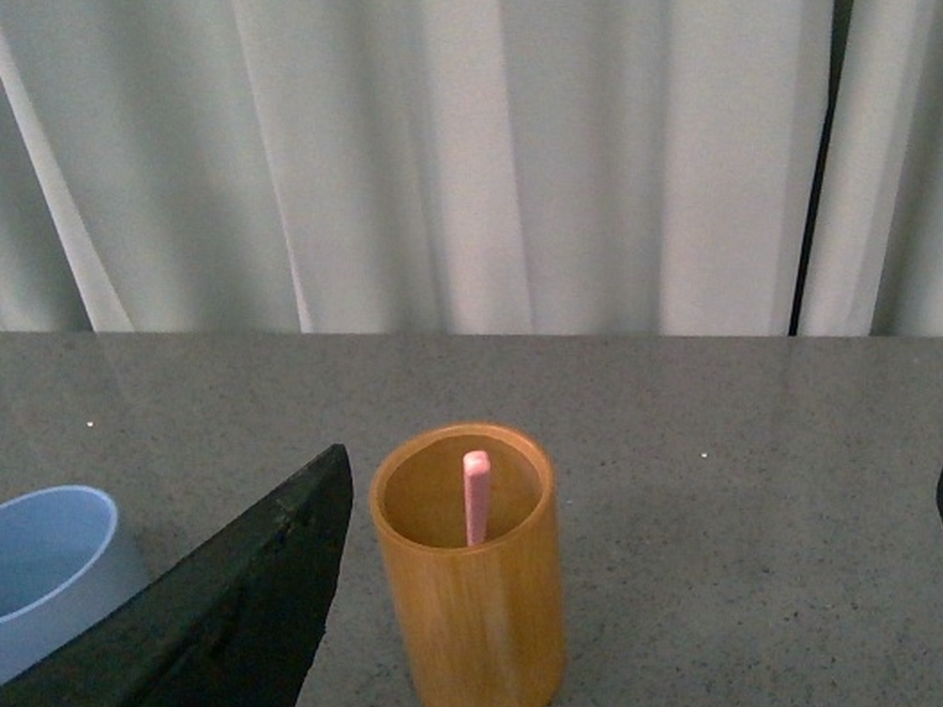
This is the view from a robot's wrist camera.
> Vertically, in the gripper's view, how far is the blue cup from the jaws' center line?
18.2 cm down
> Should the hand be moved left or right to match up with the blue cup?
Left
> how far forward must the claw go to be level with the blue cup
12.6 cm
